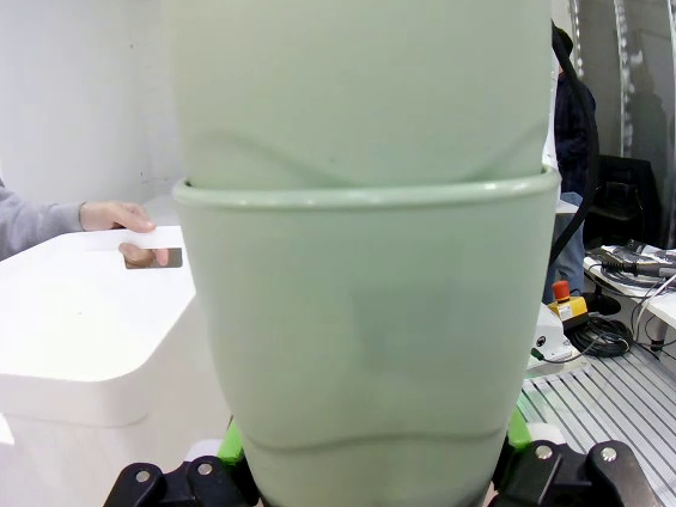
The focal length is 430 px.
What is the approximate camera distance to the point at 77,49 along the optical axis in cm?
198.1

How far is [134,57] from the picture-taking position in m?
2.800

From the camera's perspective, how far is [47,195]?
1821 mm

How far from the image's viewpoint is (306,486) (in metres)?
0.084

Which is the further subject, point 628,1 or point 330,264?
point 628,1

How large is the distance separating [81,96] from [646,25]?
151.91 inches

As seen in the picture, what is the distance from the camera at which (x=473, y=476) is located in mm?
88

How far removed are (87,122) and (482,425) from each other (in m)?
2.735

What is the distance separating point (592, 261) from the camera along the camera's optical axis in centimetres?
101.3

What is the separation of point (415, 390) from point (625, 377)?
2.798 ft

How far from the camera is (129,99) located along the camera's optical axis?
278.9 cm

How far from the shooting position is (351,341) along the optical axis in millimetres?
69

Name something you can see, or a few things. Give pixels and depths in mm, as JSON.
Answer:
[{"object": "lowest mint cup", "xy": [366, 330], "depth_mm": 68}]

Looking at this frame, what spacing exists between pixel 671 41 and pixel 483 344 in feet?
11.185

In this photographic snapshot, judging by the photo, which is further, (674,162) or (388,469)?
(674,162)

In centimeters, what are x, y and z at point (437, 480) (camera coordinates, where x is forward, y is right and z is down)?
(8.3, 2.2, 4.9)

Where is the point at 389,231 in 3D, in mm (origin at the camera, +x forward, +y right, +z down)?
(61, 7, -3)

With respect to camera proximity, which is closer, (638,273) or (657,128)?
(638,273)
